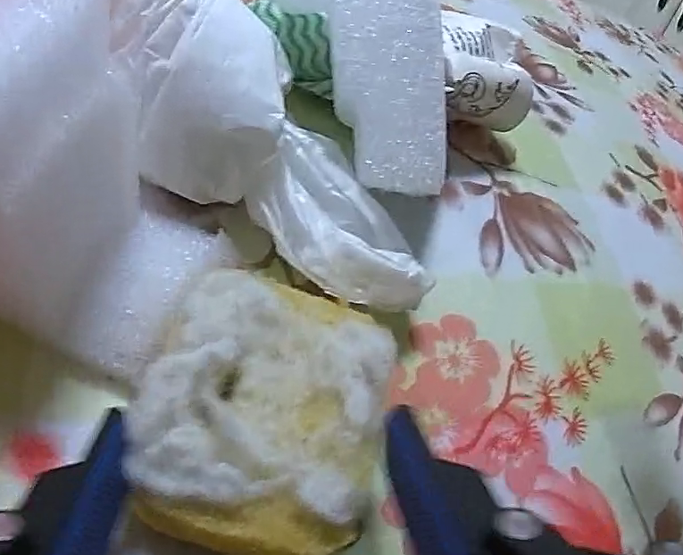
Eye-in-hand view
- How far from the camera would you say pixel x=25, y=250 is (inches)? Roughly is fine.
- The depth is 4 in.
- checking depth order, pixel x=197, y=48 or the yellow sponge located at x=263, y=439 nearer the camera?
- Closer: the yellow sponge located at x=263, y=439
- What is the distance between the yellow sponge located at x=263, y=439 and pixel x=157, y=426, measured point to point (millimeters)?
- 23 mm
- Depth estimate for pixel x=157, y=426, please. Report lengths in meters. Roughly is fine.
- Depth: 0.10 m.
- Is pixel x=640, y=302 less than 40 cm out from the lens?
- yes
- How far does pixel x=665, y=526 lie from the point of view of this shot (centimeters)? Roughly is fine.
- About 16 cm.
